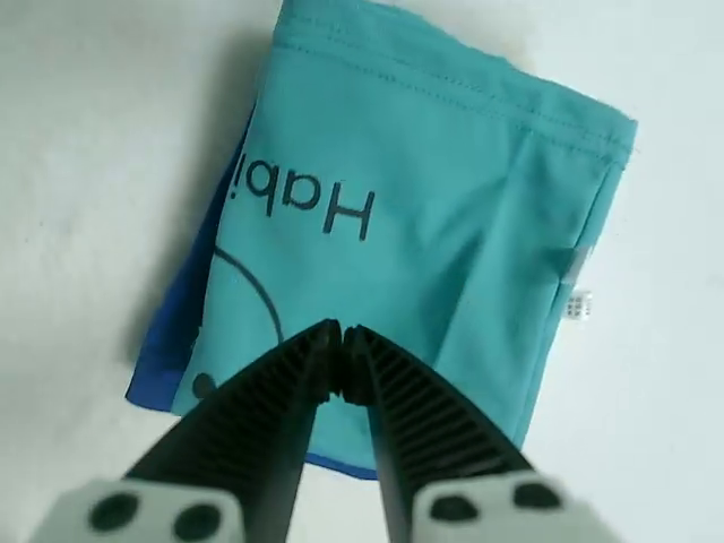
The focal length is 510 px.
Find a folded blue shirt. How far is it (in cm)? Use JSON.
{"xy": [158, 379], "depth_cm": 21.5}
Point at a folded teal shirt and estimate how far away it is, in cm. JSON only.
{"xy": [453, 226], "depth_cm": 18.8}
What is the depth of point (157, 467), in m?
0.085
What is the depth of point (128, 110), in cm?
20.7
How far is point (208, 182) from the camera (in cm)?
22.0
